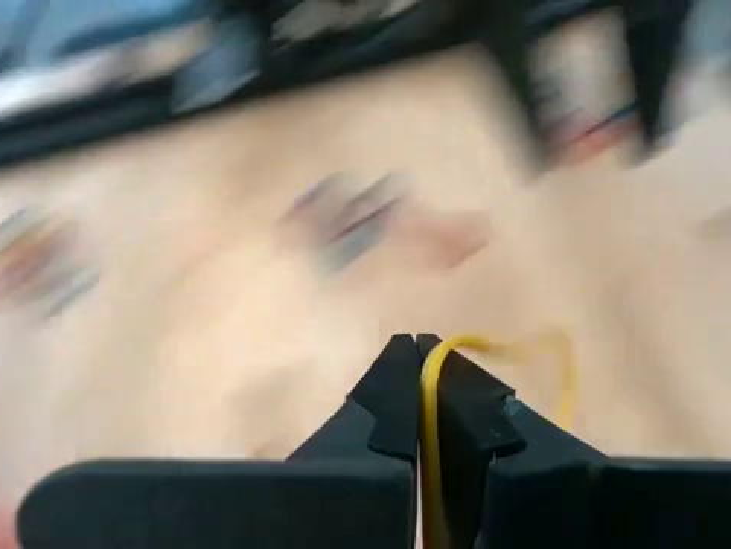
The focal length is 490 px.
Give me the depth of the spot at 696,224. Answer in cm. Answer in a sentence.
The estimated depth of the spot at 696,224 from the camera is 31 centimetres.
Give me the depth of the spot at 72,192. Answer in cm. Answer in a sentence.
The estimated depth of the spot at 72,192 from the camera is 44 centimetres.
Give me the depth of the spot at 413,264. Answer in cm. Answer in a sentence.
The estimated depth of the spot at 413,264 from the camera is 33 centimetres.
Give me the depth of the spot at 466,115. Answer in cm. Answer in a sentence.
The estimated depth of the spot at 466,115 from the camera is 41 centimetres.
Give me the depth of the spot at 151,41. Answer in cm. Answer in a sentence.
The estimated depth of the spot at 151,41 from the camera is 55 centimetres.
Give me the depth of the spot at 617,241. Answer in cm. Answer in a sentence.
The estimated depth of the spot at 617,241 from the camera is 32 centimetres.
